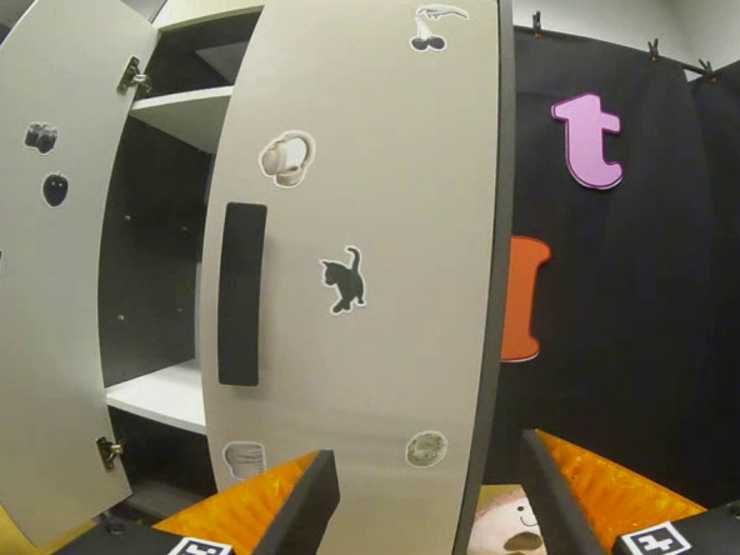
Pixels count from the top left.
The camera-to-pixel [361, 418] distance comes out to 15.3 inches.
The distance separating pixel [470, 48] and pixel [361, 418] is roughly 19.2 inches.
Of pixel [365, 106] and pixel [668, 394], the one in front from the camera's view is pixel [365, 106].
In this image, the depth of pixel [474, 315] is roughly 15.3 inches.
